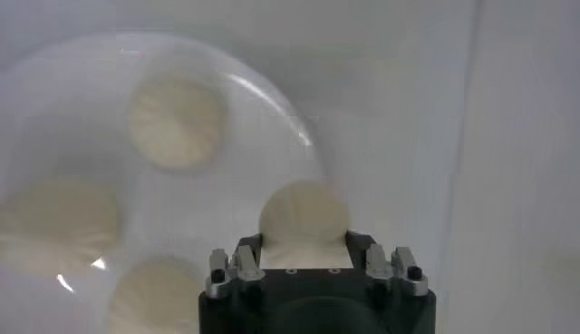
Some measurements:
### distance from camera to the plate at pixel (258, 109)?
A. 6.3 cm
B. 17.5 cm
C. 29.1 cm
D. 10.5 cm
C

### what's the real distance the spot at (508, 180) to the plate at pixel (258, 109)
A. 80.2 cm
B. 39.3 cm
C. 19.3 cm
B

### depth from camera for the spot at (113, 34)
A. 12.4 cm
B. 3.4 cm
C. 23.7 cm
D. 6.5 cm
C

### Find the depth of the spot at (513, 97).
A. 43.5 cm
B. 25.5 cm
A

